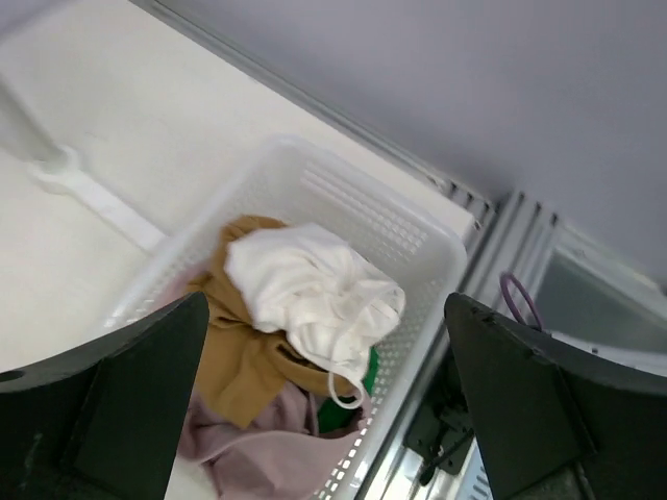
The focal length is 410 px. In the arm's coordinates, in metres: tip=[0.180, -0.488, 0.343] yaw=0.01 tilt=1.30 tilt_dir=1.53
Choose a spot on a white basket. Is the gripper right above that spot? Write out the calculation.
White basket: pixel (344, 177)
Going straight down, the gripper lands at: (282, 380)
Gap right in the image ≈ 0.056 m
Gap up in the image ≈ 0.226 m
Image right, in the arm's axes = (cos(yaw), sin(yaw)) = (cos(0.01), sin(0.01)) = (1.000, 0.010)
Image up, in the arm's axes = (-sin(yaw), cos(yaw)) = (-0.010, 1.000)
Move = gap right · image right + gap up · image up = 0.056 · (1.000, 0.010) + 0.226 · (-0.010, 1.000) = (0.054, 0.227) m
New position = tip + move = (0.180, -0.488) + (0.054, 0.227) = (0.234, -0.261) m
Length of the move = √(0.054² + 0.227²) = 0.233 m
Lined up (within 0.02 m)? 0.233 ≥ 0.02, so no
